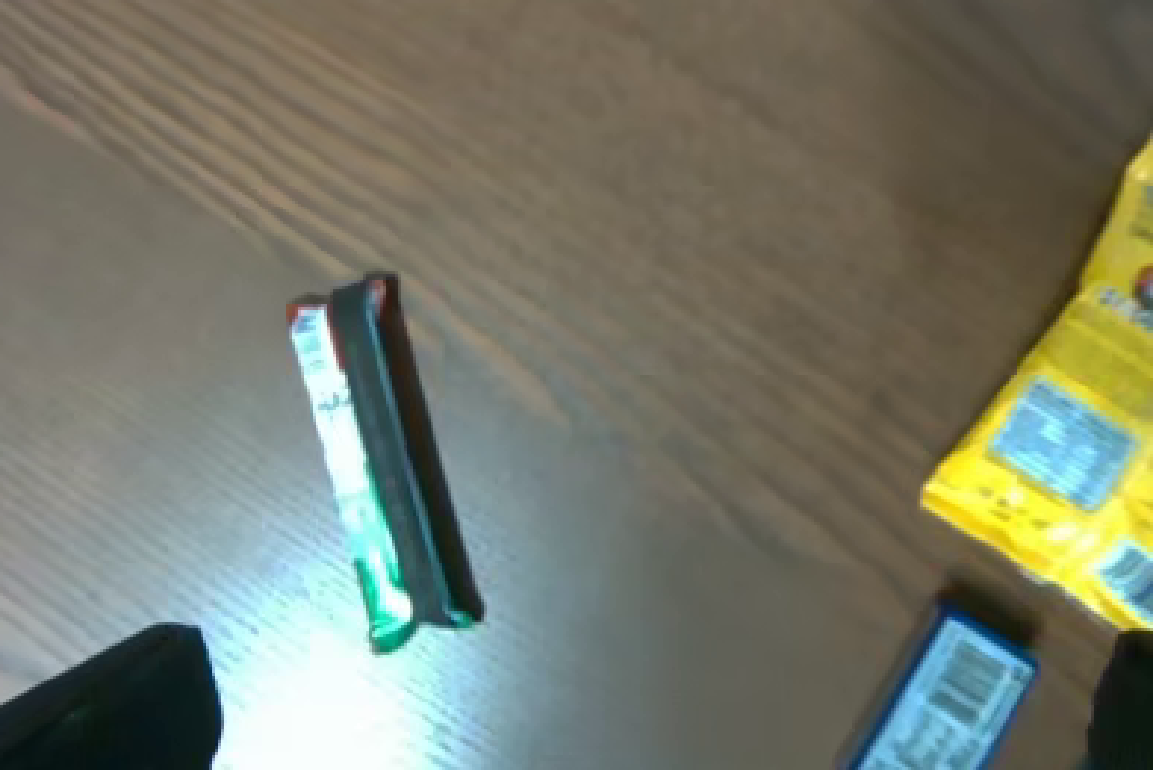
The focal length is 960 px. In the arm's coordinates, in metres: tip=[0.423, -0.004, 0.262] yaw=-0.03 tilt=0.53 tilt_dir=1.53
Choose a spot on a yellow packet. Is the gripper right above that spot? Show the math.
Yellow packet: at (1116, 470)
Spot straight below the gripper: (639, 483)
Gap right in the picture ≈ 0.168 m
Gap up in the picture ≈ 0.008 m
Picture right, in the arm's axes = (cos(yaw), sin(yaw)) = (cos(-0.03), sin(-0.03)) = (1.000, -0.030)
Picture up, in the arm's axes = (-sin(yaw), cos(yaw)) = (0.030, 1.000)
Move = gap right * picture right + gap up * picture up = 0.168 * (1.000, -0.030) + 0.008 * (0.030, 1.000) = (0.168, 0.003) m
Target = tip + move = (0.423, -0.004) + (0.168, 0.003) = (0.591, -0.001) m
Length of the move = sqrt(0.168^2 + 0.003^2) = 0.168 m
Lined up (within 0.02 m)? 0.168 >= 0.02, so no
